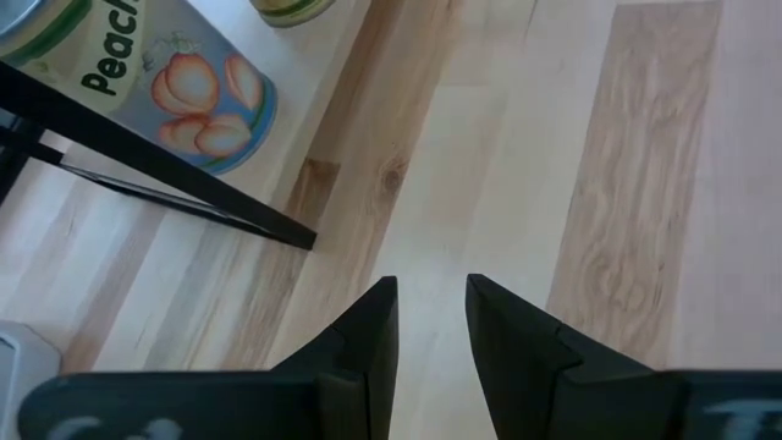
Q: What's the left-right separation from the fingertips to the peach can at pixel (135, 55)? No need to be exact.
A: Left: 4 inches
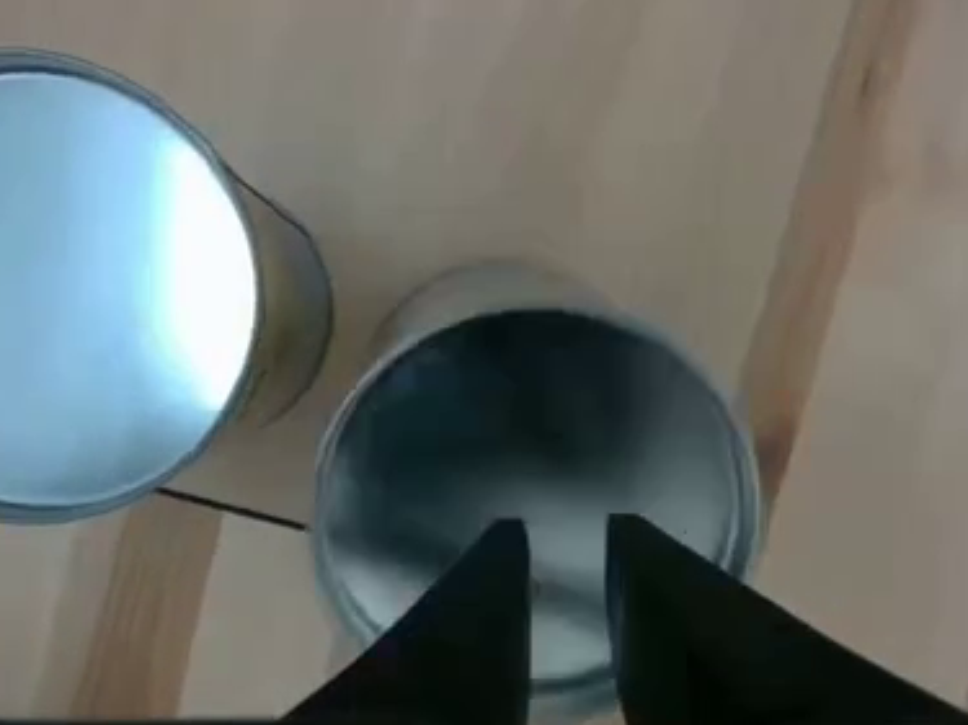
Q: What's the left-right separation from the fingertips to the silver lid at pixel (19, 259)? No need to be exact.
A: Left: 3 inches
